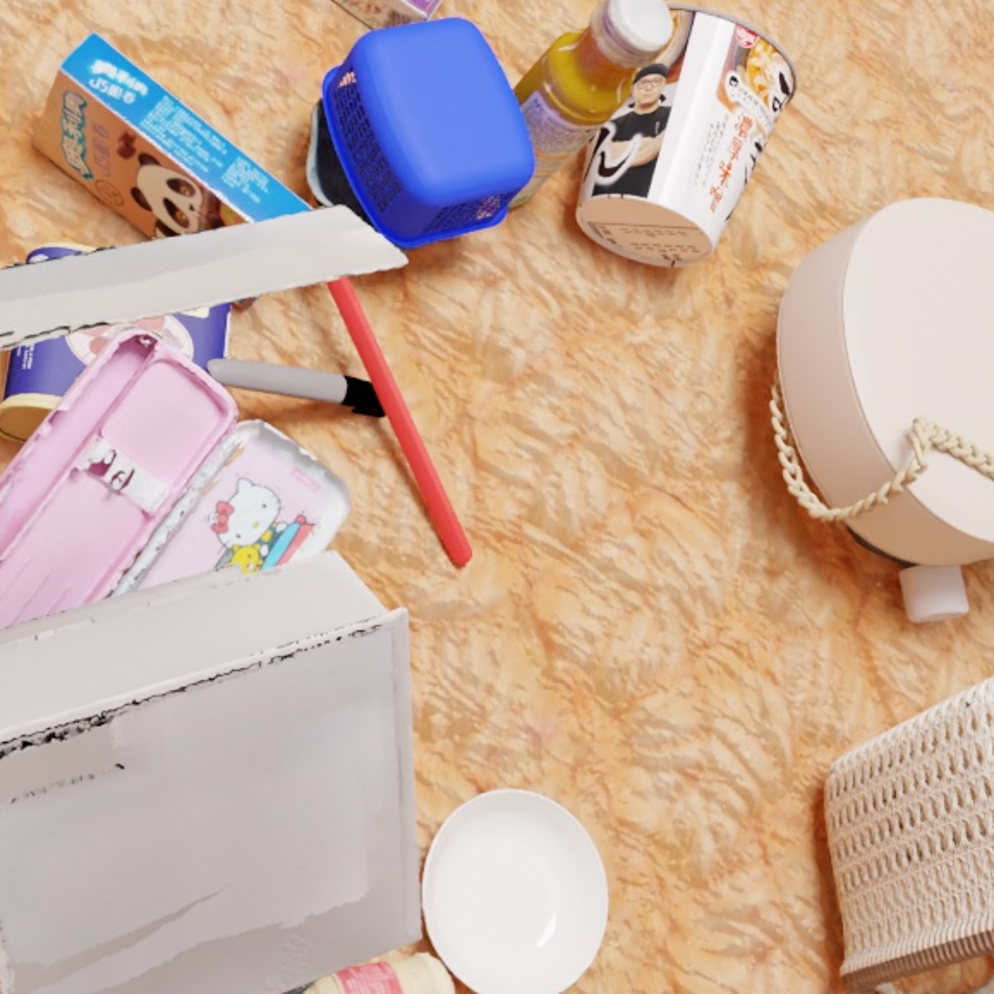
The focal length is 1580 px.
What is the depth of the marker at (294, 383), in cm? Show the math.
Edge pixels: (206, 364), (379, 400)
Actual size parallel to the image plane ≈ 9.4 cm
Size in pixels = √((379 − 206)² + (400 − 364)²) = 177 px
Distance = focal length × actual size / size in pixels = 1580 × 9.4 / 177 = 83.9 cm
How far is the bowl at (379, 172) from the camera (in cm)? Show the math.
Edge pixels: (317, 101), (470, 231)
Actual size parallel to the image plane ≈ 11.6 cm
Size in pixels = √((470 − 317)² + (231 − 101)²) = 201 px
Distance = focal length × actual size / size in pixels = 1580 × 11.6 / 201 = 91.2 cm
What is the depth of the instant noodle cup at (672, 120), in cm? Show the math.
Edge pixels: (741, 22), (622, 257)
Actual size parallel to the image plane ≈ 16.1 cm
Size in pixels = √((741 − 622)² + (257 − 22)²) = 263 px
Distance = focal length × actual size / size in pixels = 1580 × 16.1 / 263 = 96.7 cm
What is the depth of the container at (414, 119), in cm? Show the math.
Edge pixels: (425, 20), (425, 245)
Actual size parallel to the image plane ≈ 12.3 cm
Size in pixels = 245 − 20 = 225 px
Distance = focal length × actual size / size in pixels = 1580 × 12.3 / 225 = 86.4 cm
